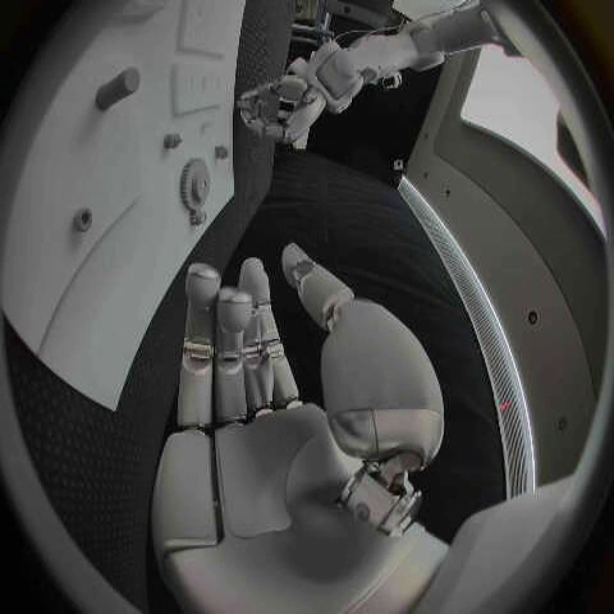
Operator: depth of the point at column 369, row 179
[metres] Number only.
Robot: 2.24
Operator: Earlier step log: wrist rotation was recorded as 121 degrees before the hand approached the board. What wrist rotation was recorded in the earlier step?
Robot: The recorded wrist rotation was 121 degrees.
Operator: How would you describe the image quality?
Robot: Muted colours, slightly soft, with fisheye distortion and dark corners.
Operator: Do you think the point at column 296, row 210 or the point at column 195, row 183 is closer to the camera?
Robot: point at column 195, row 183
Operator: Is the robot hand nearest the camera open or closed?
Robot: The nearest hand is open, with nothing in its grasp.
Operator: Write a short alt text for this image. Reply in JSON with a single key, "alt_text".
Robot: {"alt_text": "Wrist camera view of a grey robotic hand beside a pale board with pegs and a gear, with a second robotic hand in the background."}
